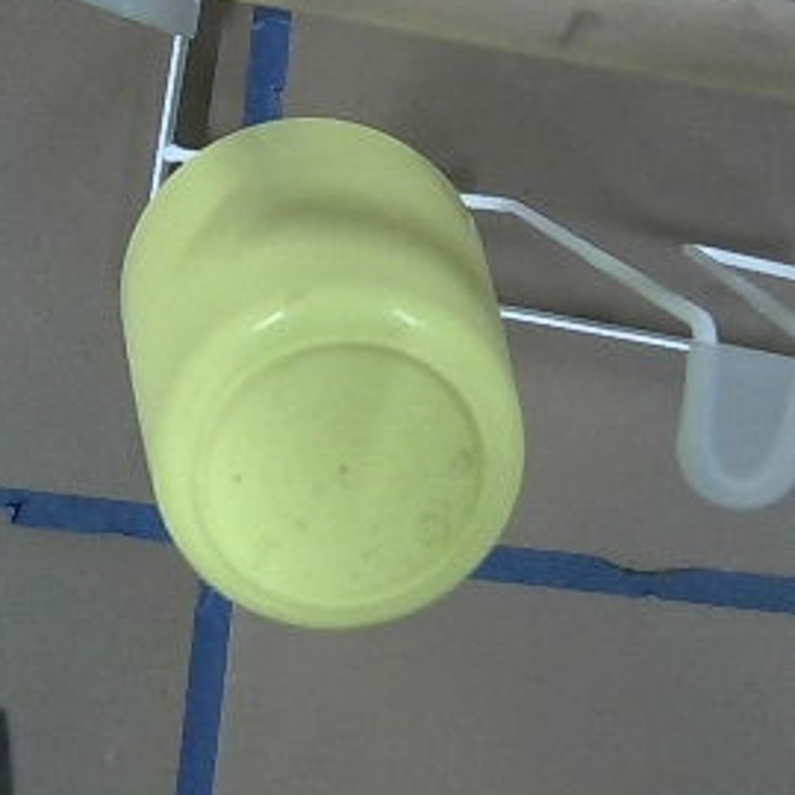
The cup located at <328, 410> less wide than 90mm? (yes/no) yes
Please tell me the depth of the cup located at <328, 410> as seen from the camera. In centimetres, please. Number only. 20.1
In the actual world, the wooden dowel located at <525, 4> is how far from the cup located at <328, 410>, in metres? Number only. 0.066
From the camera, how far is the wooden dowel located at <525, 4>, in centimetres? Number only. 18.2
